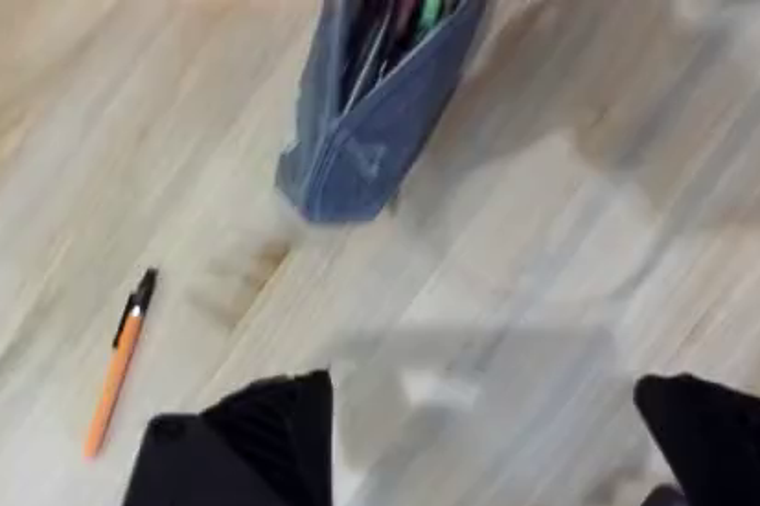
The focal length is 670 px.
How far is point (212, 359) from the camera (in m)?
0.48
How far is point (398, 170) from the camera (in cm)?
44.3
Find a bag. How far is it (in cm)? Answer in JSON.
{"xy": [367, 113], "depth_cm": 38.6}
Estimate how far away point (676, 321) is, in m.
0.43
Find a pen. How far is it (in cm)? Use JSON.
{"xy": [118, 359], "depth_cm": 48.1}
